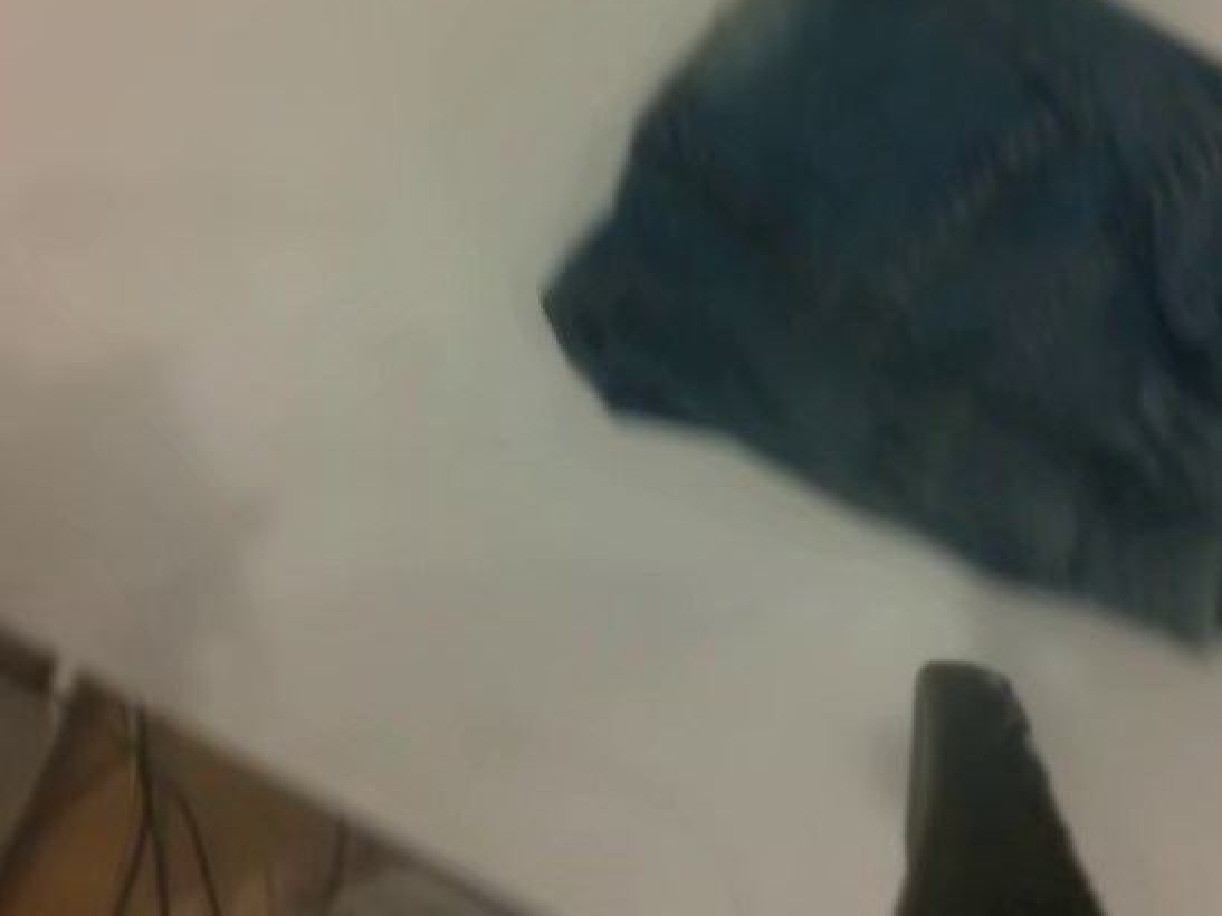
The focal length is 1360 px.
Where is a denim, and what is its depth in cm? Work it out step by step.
Location: (941, 244)
Edges: (865, 508), (1151, 28)
Apparent size = √((1151 − 865)² + (508 − 28)²) = 559 px
True size ≈ 20.3 cm
Distance = focal length × true size ÷ apparent size = 1360 × 20.3 ÷ 559 = 49.4 cm
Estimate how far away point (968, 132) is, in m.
0.496
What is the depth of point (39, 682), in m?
0.557
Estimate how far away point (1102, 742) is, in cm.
11.0
